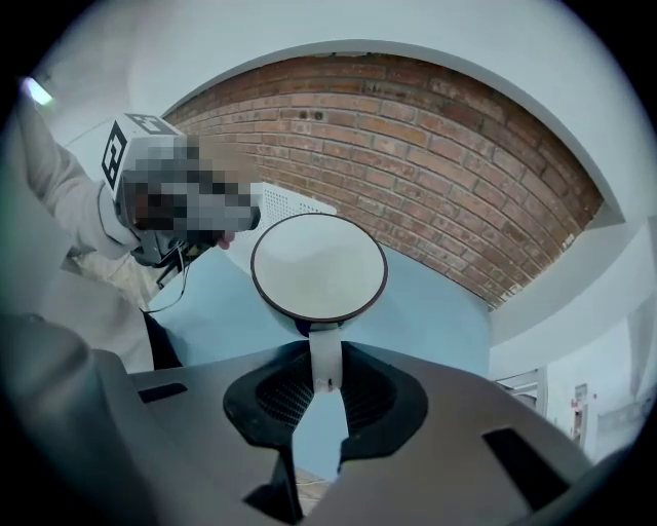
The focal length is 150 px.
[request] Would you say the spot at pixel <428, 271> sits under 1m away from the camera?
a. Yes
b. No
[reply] a. Yes
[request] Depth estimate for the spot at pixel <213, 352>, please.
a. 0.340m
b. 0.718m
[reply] a. 0.340m
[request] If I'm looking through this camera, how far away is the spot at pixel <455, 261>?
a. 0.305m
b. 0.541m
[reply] b. 0.541m
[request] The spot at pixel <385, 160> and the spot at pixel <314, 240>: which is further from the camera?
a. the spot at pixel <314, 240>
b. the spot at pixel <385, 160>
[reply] b. the spot at pixel <385, 160>
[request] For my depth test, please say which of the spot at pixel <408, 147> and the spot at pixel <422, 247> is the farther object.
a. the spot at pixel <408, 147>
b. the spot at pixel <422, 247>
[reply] b. the spot at pixel <422, 247>
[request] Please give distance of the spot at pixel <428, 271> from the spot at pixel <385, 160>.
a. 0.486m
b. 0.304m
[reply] a. 0.486m
